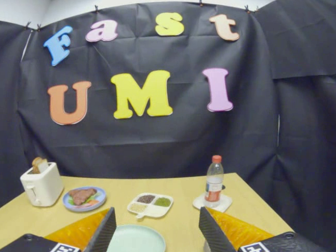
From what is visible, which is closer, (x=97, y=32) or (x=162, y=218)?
(x=162, y=218)

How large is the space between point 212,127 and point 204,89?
10.81 inches

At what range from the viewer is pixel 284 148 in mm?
914

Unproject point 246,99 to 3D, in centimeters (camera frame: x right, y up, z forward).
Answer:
(51.9, 20.7, 102.2)

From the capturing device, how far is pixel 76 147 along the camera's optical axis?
961 millimetres

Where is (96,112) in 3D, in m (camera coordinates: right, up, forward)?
(-0.442, 0.103, 0.972)

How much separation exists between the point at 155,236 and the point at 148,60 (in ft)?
3.406

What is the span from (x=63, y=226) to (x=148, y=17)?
1439 mm

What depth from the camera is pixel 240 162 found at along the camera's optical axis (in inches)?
40.32

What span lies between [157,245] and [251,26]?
1600mm

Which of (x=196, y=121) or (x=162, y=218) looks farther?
(x=196, y=121)

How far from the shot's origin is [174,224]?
460 mm

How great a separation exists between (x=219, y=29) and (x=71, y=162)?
4.937 ft

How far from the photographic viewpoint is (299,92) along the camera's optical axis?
2.581ft

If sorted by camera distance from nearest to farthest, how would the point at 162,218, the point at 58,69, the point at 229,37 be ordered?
the point at 162,218 → the point at 58,69 → the point at 229,37

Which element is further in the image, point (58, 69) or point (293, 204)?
point (58, 69)

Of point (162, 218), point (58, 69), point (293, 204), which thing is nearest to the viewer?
point (162, 218)

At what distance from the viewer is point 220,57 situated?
40.25 inches

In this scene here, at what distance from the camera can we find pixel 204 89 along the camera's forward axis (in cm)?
102.4

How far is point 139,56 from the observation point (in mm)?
978

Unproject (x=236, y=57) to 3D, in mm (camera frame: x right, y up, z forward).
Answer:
(478, 548, 998)

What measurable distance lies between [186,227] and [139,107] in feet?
2.582

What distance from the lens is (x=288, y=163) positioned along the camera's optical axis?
0.863 meters
